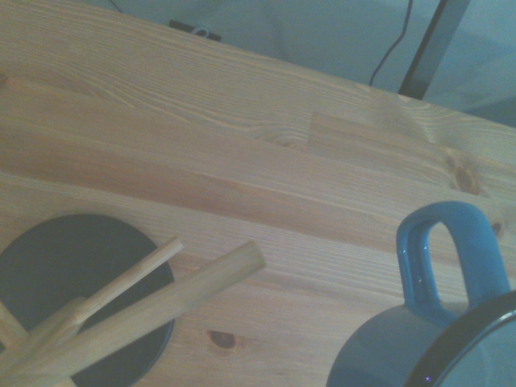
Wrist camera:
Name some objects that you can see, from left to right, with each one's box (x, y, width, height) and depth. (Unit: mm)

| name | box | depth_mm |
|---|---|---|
| dark round coaster | [0, 214, 173, 173] | 413 |
| wooden stick | [0, 242, 264, 145] | 146 |
| wooden stick | [0, 302, 28, 46] | 209 |
| wooden stick | [73, 237, 111, 88] | 310 |

